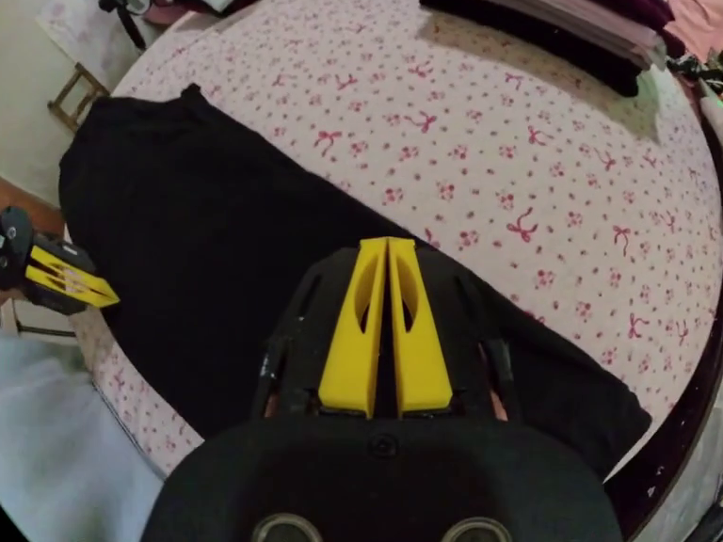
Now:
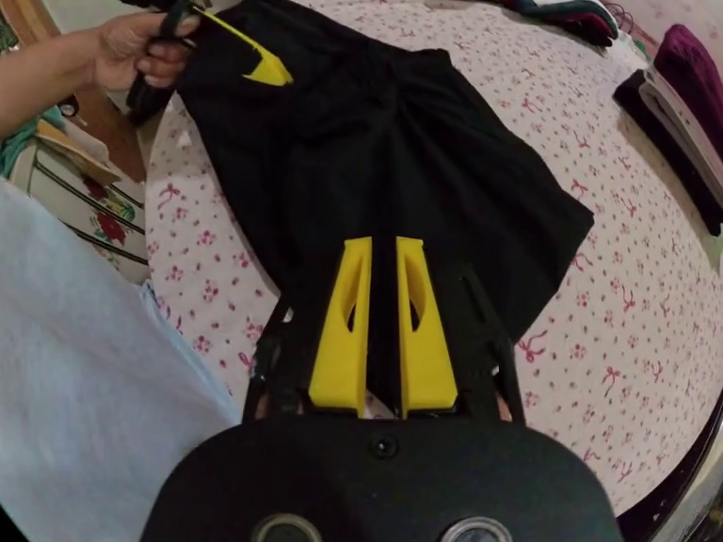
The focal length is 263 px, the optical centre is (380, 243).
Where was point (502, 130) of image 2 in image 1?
[226, 132]
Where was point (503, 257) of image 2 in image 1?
[221, 257]
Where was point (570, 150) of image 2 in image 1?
[324, 100]
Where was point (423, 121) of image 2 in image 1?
[170, 165]
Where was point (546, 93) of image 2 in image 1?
[309, 53]
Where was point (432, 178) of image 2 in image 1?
[173, 212]
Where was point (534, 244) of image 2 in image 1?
[250, 232]
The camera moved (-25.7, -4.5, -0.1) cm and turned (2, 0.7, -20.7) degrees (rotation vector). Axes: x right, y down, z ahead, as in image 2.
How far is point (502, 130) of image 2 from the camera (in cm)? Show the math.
Match in image 1: (226, 132)
Lens distortion: too large to triangulate
Estimated depth ≈ 25.8 cm
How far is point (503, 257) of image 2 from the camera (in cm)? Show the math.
Match in image 1: (221, 257)
Lens distortion: too large to triangulate
Estimated depth ≈ 22.0 cm
